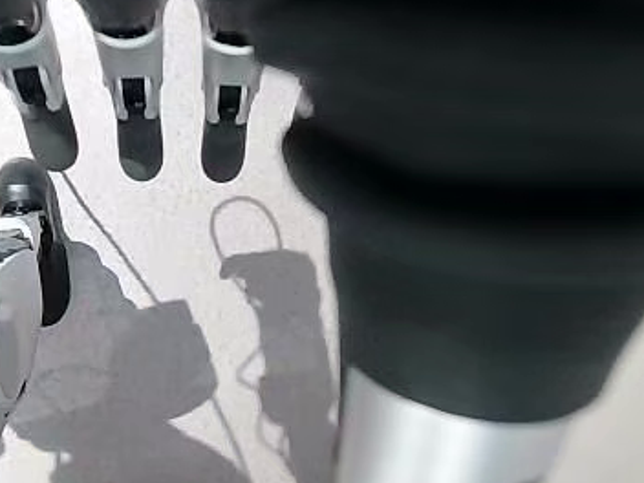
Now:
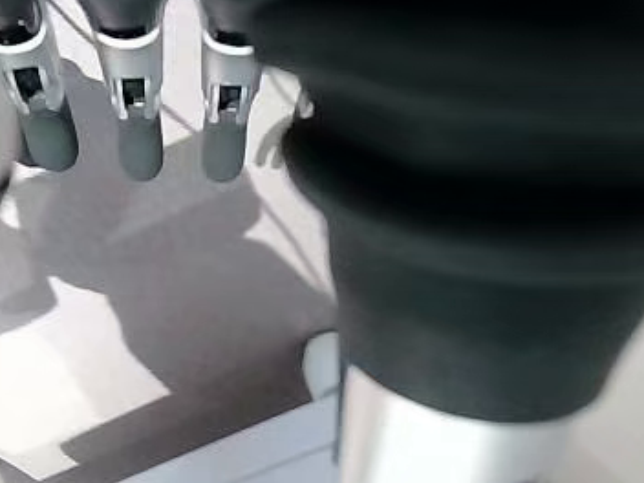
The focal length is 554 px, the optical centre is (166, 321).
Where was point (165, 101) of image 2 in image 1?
[159, 296]
